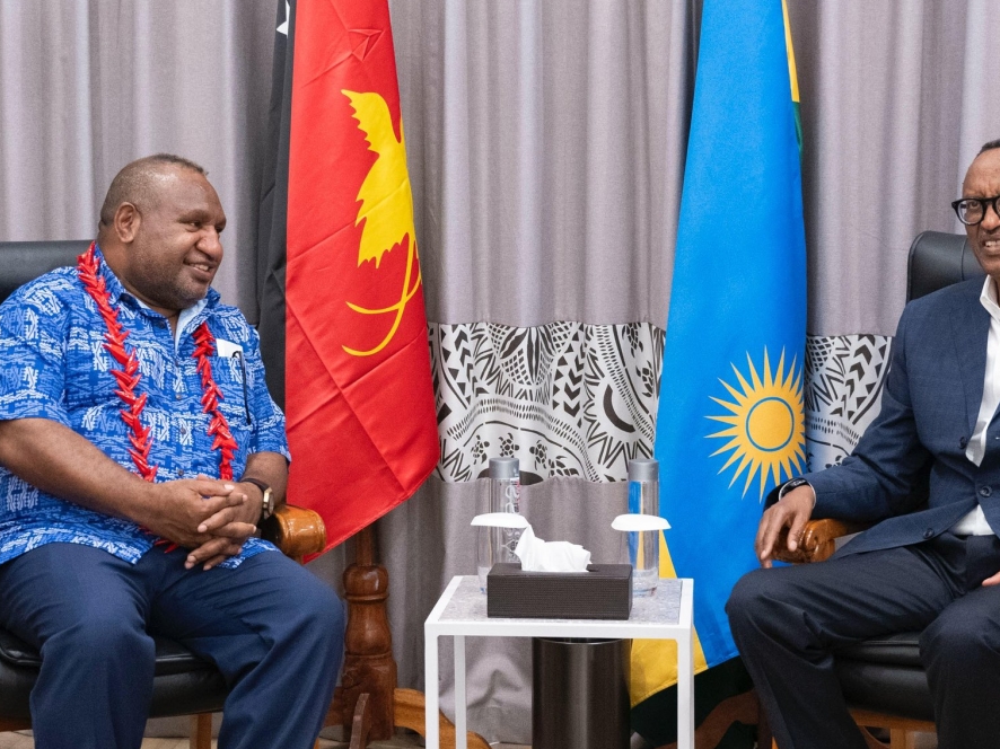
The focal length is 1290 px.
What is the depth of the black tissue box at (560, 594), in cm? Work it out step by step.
Endpoints: (486, 590), (631, 591)
True span ≈ 23.1 cm
Span in the image = √((631 − 486)² + (591 − 590)²) = 145 px
Depth = focal length × true span ÷ span in the image = 1290 × 23.1 ÷ 145 = 205.5 cm
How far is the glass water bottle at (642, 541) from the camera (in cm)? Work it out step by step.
Endpoints: (641, 458), (641, 592)
True span ≈ 23.3 cm
Span in the image = 592 − 458 = 134 px
Depth = focal length × true span ÷ span in the image = 1290 × 23.3 ÷ 134 = 224.3 cm
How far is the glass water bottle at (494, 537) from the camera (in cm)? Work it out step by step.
Endpoints: (513, 457), (482, 589)
True span ≈ 24.6 cm
Span in the image = √((513 − 482)² + (589 − 457)²) = 136 px
Depth = focal length × true span ÷ span in the image = 1290 × 24.6 ÷ 136 = 233.3 cm
